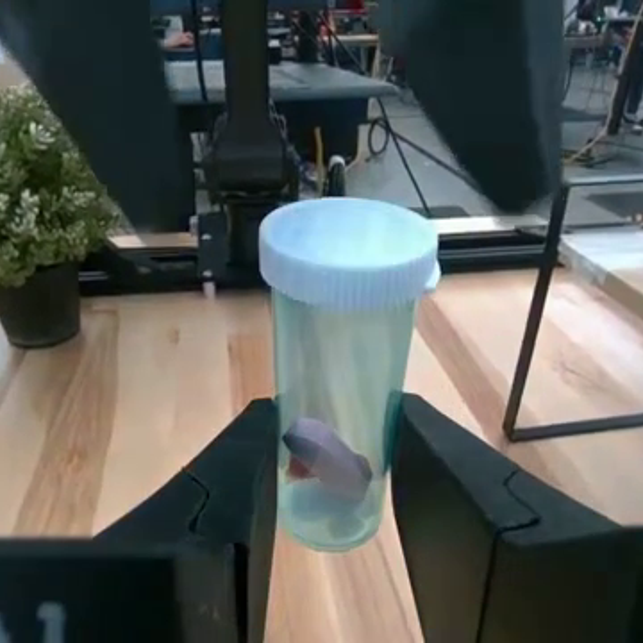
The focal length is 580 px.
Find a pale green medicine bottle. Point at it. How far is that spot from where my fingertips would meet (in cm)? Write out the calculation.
Where the fingertips would meet: at (327, 421), depth ≈ 10.9 cm
Pale green medicine bottle: at (345, 393), depth ≈ 9.2 cm
Forward = object depth − fingertip depth = 9.2 − 10.9 = -1.7 cm
Right of the fingertips ≈ 0.1 cm
Down from the fingertips ≈ -0.7 cm
Distance = √(forward² + right² + down²) = √((-1.7)² + 0.1² + (-0.7)²) = 1.8 cm
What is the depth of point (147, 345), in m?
0.526
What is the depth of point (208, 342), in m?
0.527
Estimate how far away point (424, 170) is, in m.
4.036
